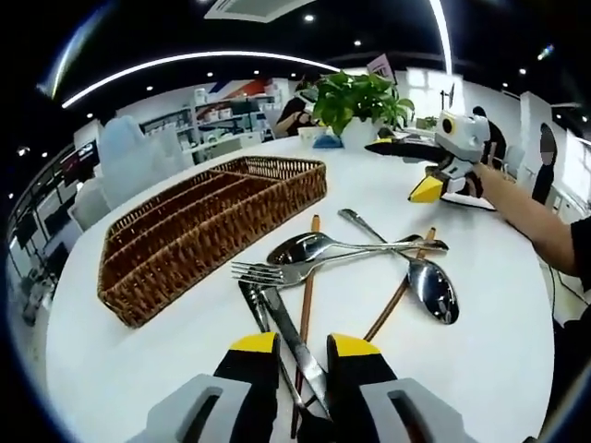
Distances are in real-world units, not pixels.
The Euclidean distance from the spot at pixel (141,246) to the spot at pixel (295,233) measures 199 mm.
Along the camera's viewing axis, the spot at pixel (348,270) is 175 mm out.
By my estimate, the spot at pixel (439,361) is 92 mm from the camera.
